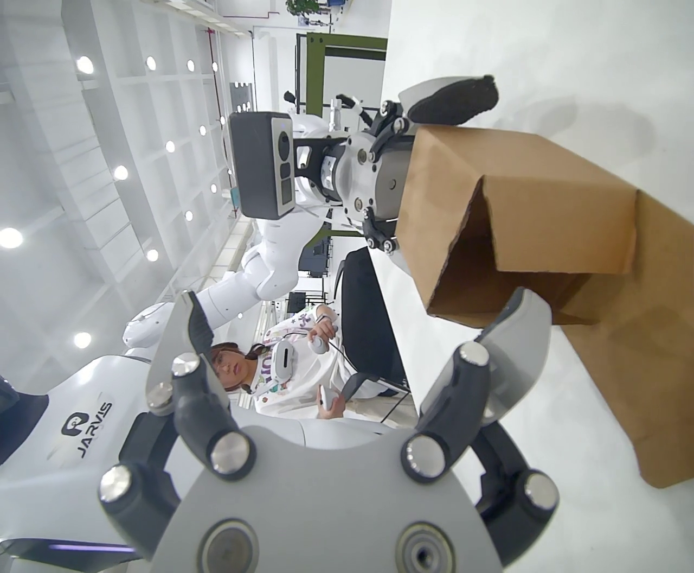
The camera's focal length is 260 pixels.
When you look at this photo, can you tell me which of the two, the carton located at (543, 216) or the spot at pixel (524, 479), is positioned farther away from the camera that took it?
the carton located at (543, 216)
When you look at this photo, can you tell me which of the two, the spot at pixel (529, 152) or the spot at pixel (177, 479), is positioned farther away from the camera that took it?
the spot at pixel (177, 479)
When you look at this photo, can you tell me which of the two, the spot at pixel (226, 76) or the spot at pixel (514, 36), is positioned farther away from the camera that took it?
the spot at pixel (226, 76)
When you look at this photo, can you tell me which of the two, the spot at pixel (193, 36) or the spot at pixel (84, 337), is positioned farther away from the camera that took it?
the spot at pixel (193, 36)
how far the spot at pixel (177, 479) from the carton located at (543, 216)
47.5 cm
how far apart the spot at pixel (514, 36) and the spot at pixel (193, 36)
838.9 cm
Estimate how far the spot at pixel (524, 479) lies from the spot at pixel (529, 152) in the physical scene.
13.7 cm
